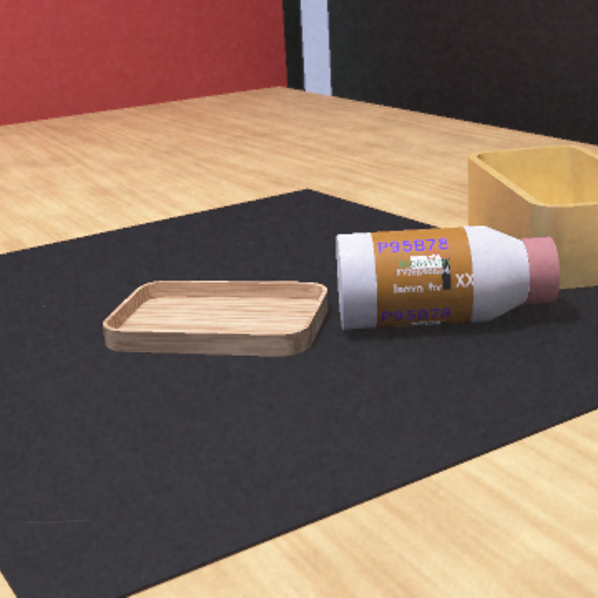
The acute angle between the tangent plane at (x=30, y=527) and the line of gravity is 90 deg.
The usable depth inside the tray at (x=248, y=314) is 8 mm.
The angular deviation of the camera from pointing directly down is 70 deg.
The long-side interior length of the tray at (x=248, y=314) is 94 mm.
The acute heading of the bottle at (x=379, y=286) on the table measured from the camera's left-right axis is 1 deg.
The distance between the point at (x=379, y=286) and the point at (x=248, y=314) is 76 mm.
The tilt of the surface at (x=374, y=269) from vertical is 31 deg.
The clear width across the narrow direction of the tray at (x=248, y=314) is 67 mm.
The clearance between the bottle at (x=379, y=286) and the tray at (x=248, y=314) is 6 mm.
